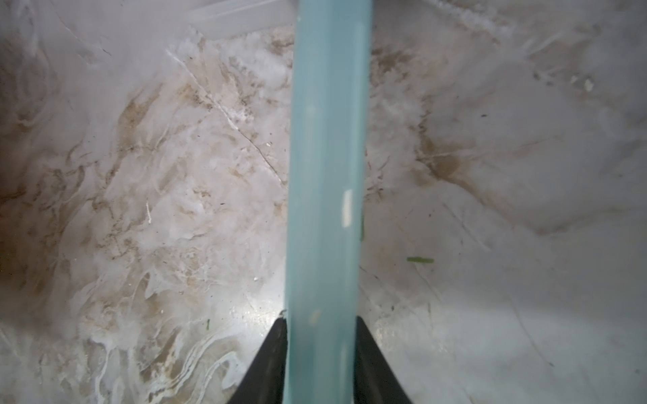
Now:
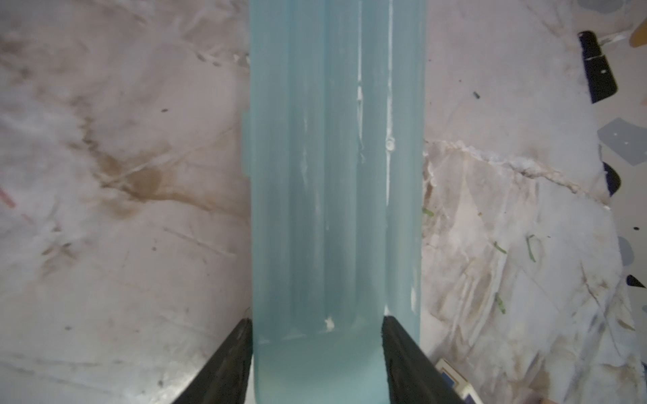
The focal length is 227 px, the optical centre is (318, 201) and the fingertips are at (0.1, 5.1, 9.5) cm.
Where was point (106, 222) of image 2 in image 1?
[408, 184]
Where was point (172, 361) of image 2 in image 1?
[406, 298]
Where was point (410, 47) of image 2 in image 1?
out of view
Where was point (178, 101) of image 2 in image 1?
[499, 110]
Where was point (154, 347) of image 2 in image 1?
[399, 282]
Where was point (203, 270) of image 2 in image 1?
[457, 248]
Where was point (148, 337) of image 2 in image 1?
[399, 272]
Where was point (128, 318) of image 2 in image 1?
[393, 253]
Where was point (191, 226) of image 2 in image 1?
[463, 210]
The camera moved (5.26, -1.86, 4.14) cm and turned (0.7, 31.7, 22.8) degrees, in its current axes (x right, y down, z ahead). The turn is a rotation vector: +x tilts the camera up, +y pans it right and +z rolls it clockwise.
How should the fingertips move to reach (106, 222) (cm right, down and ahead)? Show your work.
Match in image 1: (408, 184)
Lens distortion: small
Corrected for the turn = (408, 184) rotated by (-0.7, -31.7, -22.8) degrees = (268, 180)
Parallax in x = 268 − 106 = 162 px
Pixels from centre = 268 − 318 = -50 px
Depth = (focal length × move right − pixels from centre × move ahead) / parallax = (227 × 5.26 − (-50) × 4.14) / 162 = (1194.02 − (-207)) / 162 = 1401.02 / 162 = 8.6 cm
Right of the camera = (x − centre x) × depth / focal length = (106 − 318) × 8.6 / 227 = -8.0 cm
Down from the camera = (y − centre y) × depth / focal length = (222 − 201) × 8.6 / 227 = 0.8 cm
From the fingertips = (right, down, depth) − fingertips = (-8.0, 0.8, 8.6) − (0.1, 5.1, 9.5) = (-8.1, -4.3, -0.9) cm
Between the fingers? no
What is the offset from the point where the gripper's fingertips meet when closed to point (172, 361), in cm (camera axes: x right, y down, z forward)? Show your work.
Match in image 1: (406, 298)
Lens distortion: small
Corrected for the turn = (406, 298) rotated by (-0.7, -31.7, -22.8) degrees = (308, 278)
Parallax in x = 308 − 172 = 136 px
Pixels from centre = 308 − 318 = -10 px
Depth = (focal length × move right − pixels from centre × move ahead) / parallax = (227 × 5.26 − (-10) × 4.14) / 136 = (1194.02 − (-41.4)) / 136 = 1235.42 / 136 = 9.1 cm
Right of the camera ≈ -5.8 cm
Down from the camera ≈ 6.0 cm
From the fingertips = (right, down, depth) − fingertips = (-5.8, 6.0, 9.1) − (0.1, 5.1, 9.5) = (-5.9, 0.9, -0.4) cm
Between the fingers? no
